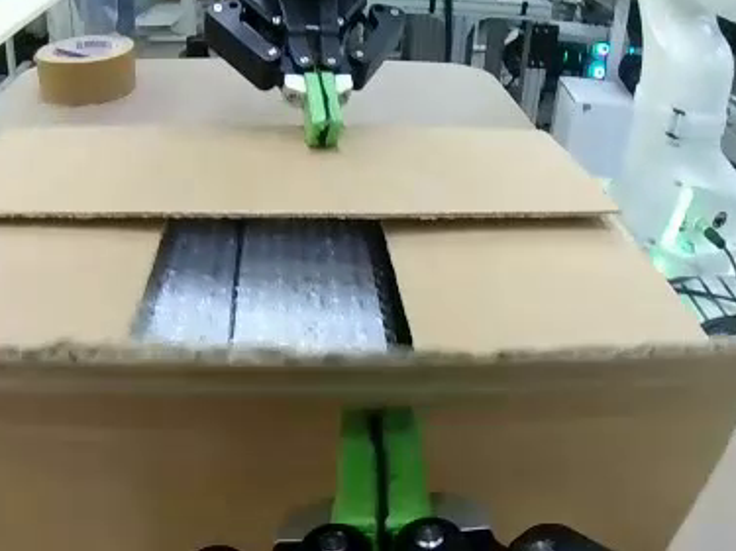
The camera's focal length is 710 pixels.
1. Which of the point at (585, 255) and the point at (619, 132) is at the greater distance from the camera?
the point at (619, 132)
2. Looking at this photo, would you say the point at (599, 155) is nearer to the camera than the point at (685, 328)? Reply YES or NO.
NO
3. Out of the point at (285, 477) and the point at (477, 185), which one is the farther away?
the point at (477, 185)
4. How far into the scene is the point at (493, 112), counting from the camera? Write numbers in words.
twenty-nine inches
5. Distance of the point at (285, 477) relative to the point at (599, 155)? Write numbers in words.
seventy-eight inches
